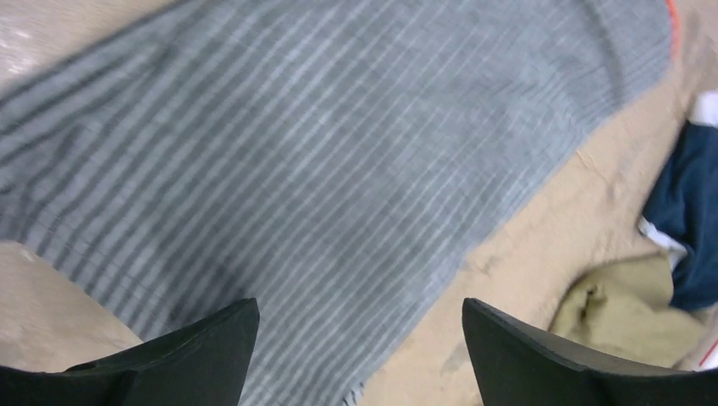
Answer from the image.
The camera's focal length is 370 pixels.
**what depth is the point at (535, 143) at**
That's 19.5 cm.

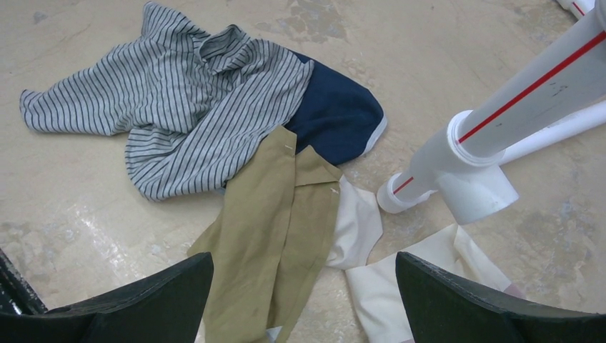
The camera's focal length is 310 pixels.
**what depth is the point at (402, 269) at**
That's 13.4 cm.

